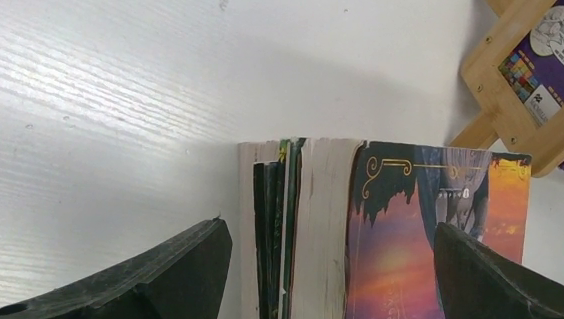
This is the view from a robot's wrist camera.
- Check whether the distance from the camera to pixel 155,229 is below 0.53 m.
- yes
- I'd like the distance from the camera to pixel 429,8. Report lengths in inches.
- Roughly 15.9 in.
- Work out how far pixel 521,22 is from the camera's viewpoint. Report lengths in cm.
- 35.9 cm from the camera.
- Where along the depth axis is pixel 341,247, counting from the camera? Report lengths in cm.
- It's 17.2 cm away.
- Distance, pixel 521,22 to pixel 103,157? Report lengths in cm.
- Around 35.3 cm.
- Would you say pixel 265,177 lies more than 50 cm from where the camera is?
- no
